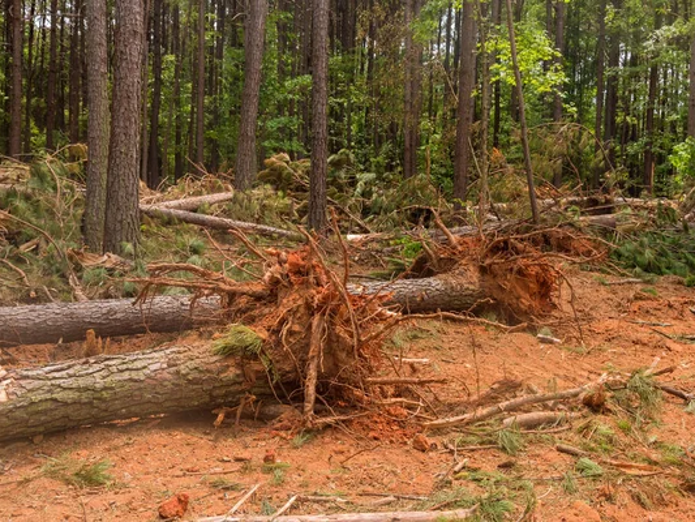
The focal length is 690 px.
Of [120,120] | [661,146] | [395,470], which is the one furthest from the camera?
[661,146]

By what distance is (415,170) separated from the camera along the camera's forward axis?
61.6 ft

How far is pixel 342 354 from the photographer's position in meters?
4.92

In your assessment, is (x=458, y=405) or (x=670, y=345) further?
(x=670, y=345)

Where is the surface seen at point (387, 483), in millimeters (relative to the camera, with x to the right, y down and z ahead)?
(232, 1275, 3961)

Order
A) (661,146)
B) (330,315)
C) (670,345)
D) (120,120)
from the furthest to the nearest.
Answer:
(661,146) → (120,120) → (670,345) → (330,315)

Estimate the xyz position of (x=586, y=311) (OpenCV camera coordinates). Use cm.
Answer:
(295, 62, 851)

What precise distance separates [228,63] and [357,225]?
11.7 m

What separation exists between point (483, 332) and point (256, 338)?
3.60 m

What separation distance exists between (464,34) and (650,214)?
5534mm

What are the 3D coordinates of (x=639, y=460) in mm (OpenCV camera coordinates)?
(1860, 1267, 4383)

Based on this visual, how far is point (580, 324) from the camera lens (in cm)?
795

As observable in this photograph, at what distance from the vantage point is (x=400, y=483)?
3.96m

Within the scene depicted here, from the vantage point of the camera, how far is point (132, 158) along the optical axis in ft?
29.4

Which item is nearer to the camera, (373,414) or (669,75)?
(373,414)

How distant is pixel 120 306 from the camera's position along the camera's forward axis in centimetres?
673

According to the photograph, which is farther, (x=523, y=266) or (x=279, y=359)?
(x=523, y=266)

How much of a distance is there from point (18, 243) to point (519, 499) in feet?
24.1

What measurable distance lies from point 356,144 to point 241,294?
20831 millimetres

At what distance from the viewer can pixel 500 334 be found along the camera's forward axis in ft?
24.5

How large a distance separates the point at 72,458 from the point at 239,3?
27448mm

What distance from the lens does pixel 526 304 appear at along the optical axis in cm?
789

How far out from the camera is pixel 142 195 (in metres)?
13.1
